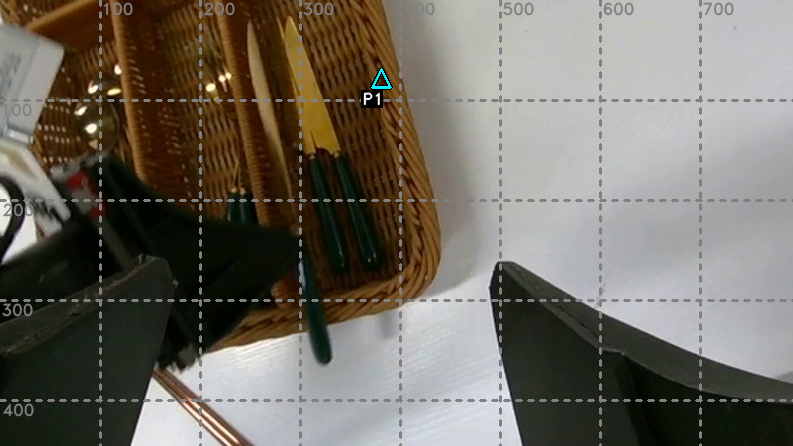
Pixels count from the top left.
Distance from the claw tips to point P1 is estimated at 21.2 centimetres.
